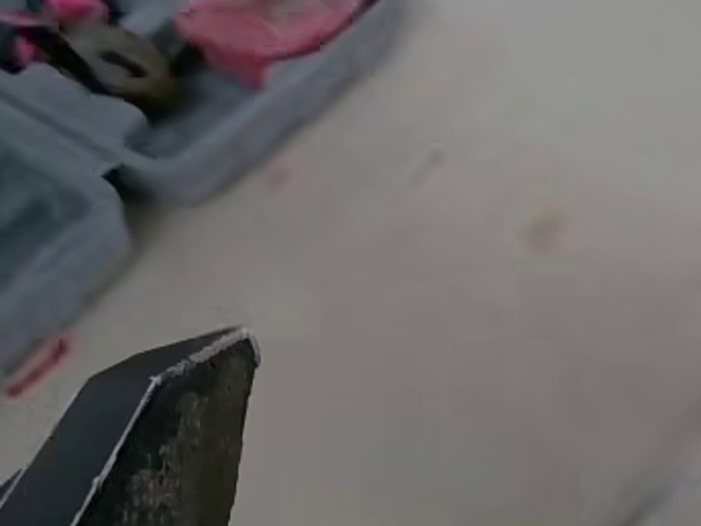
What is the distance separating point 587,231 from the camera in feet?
0.718

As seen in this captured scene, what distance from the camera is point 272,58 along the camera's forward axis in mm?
273

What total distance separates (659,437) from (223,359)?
12.2cm

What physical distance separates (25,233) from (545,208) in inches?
5.91

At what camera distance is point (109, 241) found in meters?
0.232

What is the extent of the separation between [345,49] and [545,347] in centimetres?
12.8

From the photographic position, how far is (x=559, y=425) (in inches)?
7.25

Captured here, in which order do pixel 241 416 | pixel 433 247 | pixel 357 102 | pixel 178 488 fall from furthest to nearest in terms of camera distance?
1. pixel 357 102
2. pixel 433 247
3. pixel 241 416
4. pixel 178 488

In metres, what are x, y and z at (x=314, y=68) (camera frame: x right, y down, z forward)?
(-0.011, -0.062, 0.265)

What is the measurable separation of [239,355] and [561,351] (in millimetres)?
120

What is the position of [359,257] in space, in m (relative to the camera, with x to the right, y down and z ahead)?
(0.003, -0.001, 0.228)

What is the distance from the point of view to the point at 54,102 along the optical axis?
0.274 meters

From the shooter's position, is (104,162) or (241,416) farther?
(104,162)

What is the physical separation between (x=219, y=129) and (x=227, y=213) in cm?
2.5

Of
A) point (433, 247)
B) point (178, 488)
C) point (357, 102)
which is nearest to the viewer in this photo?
point (178, 488)

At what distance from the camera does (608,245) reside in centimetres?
21.4

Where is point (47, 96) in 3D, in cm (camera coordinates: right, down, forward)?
(-9.8, -5.3, 27.7)

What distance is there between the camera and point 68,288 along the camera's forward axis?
226 mm

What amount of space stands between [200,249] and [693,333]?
0.140 m

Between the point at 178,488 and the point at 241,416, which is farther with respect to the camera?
the point at 241,416

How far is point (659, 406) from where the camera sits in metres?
0.181

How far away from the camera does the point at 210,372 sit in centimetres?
8.8
